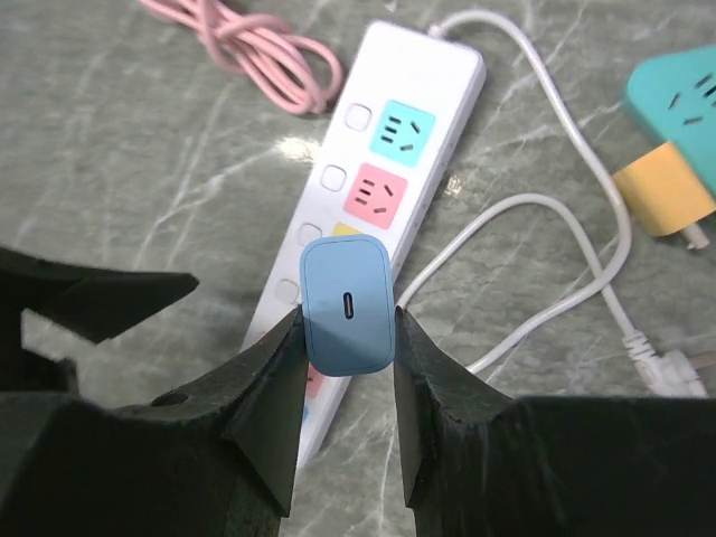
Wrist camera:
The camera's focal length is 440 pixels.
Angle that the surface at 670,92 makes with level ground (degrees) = 7
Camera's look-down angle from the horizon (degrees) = 71
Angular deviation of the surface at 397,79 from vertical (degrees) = 89
